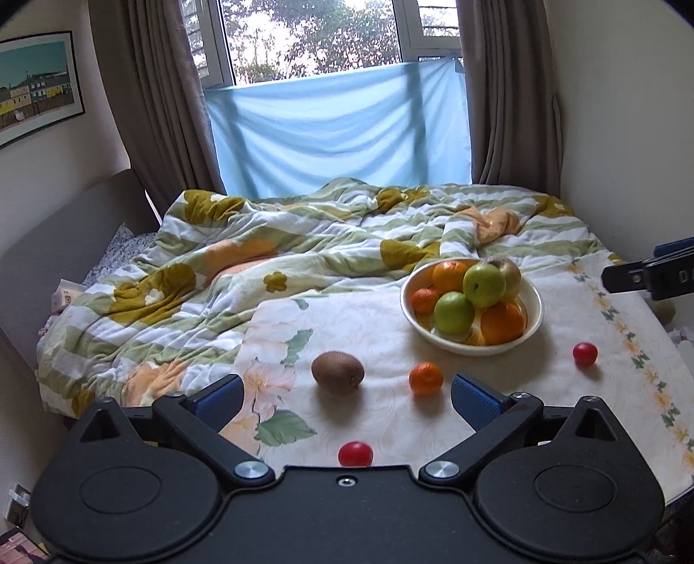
Query: Compute the position of the fuzzy brown kiwi relative to the camera in inches. Axis convention: x right, y down, z forward.
Result: (-0.4, 2.9, 13.4)
Query: Assuming the axes x right, y down, z forward, what is the location of the small orange mandarin in inches relative to the camera?
Result: (3.2, 3.1, 12.9)
